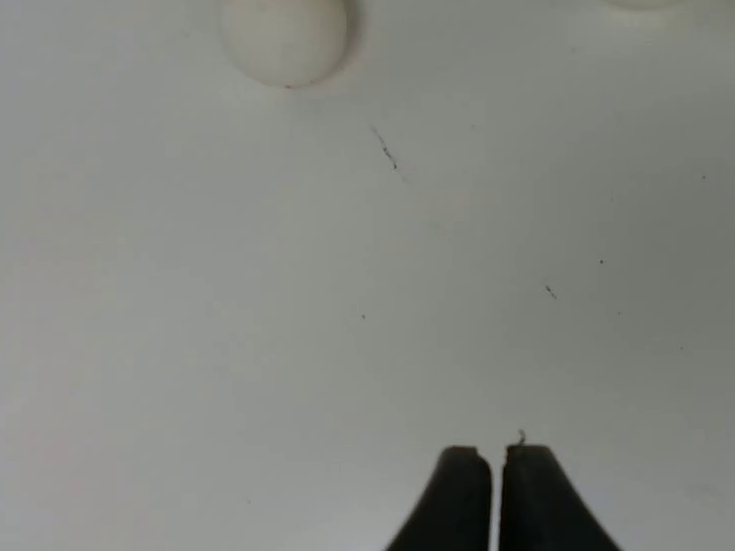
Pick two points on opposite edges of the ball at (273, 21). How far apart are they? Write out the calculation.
Actual size ≈ 3.8 cm
Endpoints: (221, 21), (347, 21)
Size in pixels = 347 − 221 = 126 px
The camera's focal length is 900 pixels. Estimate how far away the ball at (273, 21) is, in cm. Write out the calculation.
Depth = focal length × actual size / size in pixels = 900 × 3.8 / 126 = 27.1 cm
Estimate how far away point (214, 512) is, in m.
0.28
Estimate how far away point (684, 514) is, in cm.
27.3
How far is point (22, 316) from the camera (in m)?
0.30
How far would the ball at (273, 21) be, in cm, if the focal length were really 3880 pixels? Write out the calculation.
Depth = focal length × actual size / size in pixels = 3880 × 3.8 / 126 = 117.0 cm
